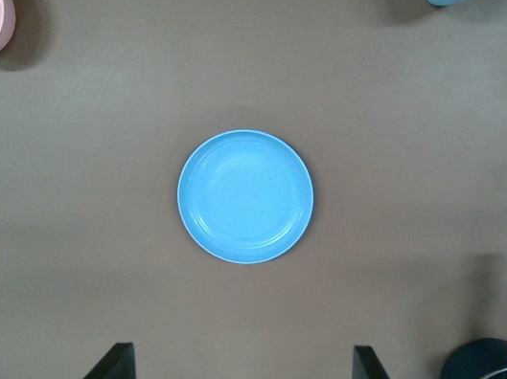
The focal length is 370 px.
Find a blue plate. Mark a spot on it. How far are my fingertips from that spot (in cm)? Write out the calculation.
Where the fingertips would meet: at (247, 354), depth: about 16.4 cm
Blue plate: at (244, 187), depth: about 56.0 cm
Ahead = object depth - fingertip depth = 56.0 - 16.4 = 39.6 cm
Right of the fingertips: about -3.0 cm
Down from the fingertips: about -10.9 cm
Distance = sqrt(ahead^2 + right^2 + down^2) = sqrt(39.6^2 + (-3.0)^2 + (-10.9)^2) = 41.2 cm
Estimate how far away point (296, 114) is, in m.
0.539
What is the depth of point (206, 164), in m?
0.550
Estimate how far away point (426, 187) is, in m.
0.559
